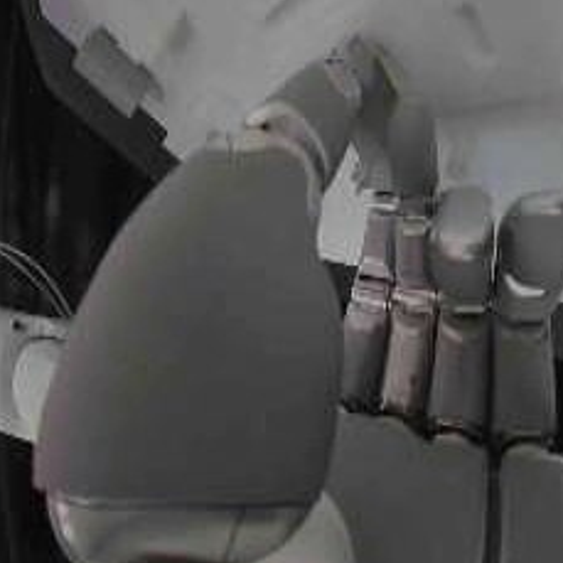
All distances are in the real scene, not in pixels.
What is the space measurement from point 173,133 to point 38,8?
19.8 cm

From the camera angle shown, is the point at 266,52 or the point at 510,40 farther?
the point at 266,52

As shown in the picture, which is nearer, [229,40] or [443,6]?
[443,6]

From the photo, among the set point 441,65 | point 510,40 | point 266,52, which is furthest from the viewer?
point 266,52

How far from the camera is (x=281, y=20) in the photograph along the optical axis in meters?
0.127

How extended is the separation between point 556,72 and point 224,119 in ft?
0.674

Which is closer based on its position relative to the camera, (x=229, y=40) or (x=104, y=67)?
(x=229, y=40)

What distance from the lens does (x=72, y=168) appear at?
1.082 meters

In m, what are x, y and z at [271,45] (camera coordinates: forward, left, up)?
(0.142, 0.006, 0.089)

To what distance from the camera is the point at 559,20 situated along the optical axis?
0.063 m

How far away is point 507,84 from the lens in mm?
87

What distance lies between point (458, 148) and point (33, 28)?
478 millimetres

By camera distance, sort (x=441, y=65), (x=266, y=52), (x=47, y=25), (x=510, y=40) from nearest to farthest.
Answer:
(x=510, y=40) < (x=441, y=65) < (x=266, y=52) < (x=47, y=25)

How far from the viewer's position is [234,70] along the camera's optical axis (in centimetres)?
17.4

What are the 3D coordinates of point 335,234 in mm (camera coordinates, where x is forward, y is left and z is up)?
(310, -50, 35)

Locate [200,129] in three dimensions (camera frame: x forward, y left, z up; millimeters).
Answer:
(262, 69, 100)

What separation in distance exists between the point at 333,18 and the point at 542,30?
0.076 metres

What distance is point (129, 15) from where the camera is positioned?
170 millimetres

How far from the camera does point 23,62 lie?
0.916 meters

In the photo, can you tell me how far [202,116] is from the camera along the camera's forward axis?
9.61 inches

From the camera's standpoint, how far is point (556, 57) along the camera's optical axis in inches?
2.74

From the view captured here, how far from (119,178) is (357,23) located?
1.294 m

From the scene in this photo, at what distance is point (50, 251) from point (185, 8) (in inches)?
48.22
